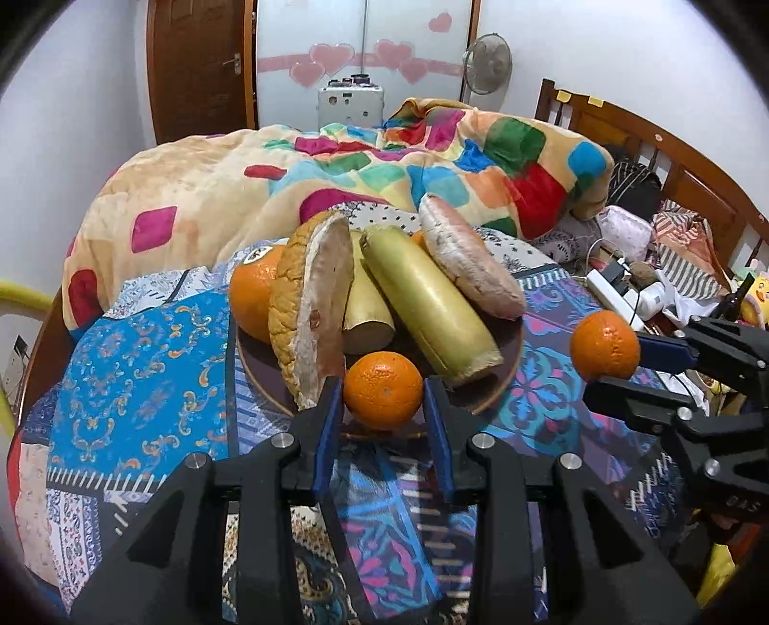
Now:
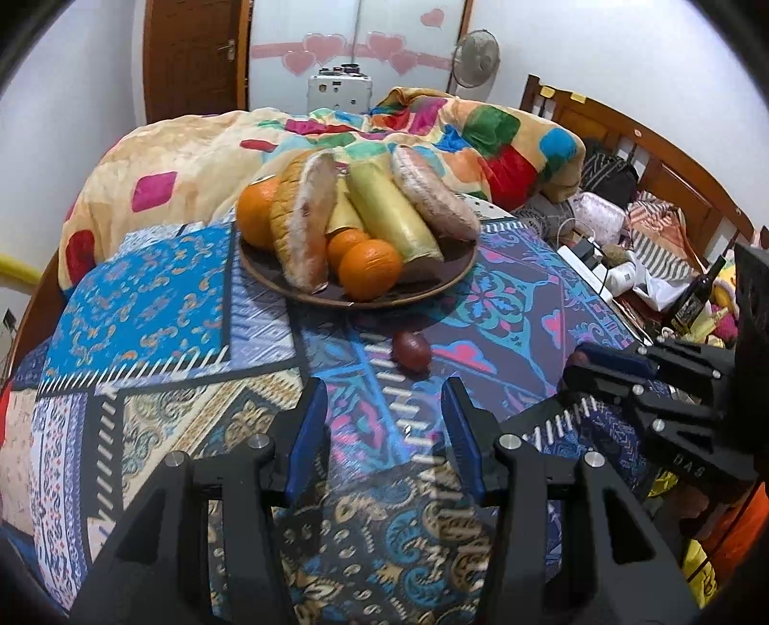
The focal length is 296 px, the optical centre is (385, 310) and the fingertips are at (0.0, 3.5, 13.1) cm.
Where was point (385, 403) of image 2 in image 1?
[419, 542]
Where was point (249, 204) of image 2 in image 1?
[243, 292]
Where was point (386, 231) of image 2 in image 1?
[429, 330]
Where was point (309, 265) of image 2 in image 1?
[324, 385]
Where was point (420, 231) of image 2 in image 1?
[473, 327]
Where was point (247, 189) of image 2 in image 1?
[241, 267]
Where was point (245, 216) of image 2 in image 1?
[240, 305]
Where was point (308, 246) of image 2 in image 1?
[321, 364]
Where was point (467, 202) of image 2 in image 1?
[504, 247]
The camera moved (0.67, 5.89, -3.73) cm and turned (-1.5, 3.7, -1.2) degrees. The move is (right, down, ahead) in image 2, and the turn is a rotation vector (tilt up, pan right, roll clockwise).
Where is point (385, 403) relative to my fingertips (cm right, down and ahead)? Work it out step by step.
Same point in image 1: (419, 542)
Lens distortion: too large to triangulate
Depth by eye ≈ 14.8 cm
Right of the camera = (x - centre x) · depth / focal length = (385 - 385) · 14.8 / 296 = 0.0 cm
Down from the camera = (y - centre y) · depth / focal length = (403 - 310) · 14.8 / 296 = 4.7 cm
From the fingertips = (right, down, depth) - fingertips = (0.0, 4.7, 14.8) - (0.0, 3.5, 13.1) = (0.0, 1.2, 1.7) cm
Between the fingers? maybe
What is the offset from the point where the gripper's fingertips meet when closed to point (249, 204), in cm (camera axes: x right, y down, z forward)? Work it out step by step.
Same point in image 1: (243, 292)
Lens distortion: too large to triangulate
Depth by eye ≈ 18.3 cm
Right of the camera ≈ -9.6 cm
Down from the camera ≈ -7.5 cm
From the fingertips = (right, down, depth) - fingertips = (-9.6, -7.5, 18.3) - (0.0, 3.5, 13.1) = (-9.6, -11.0, 5.2) cm
Between the fingers? no
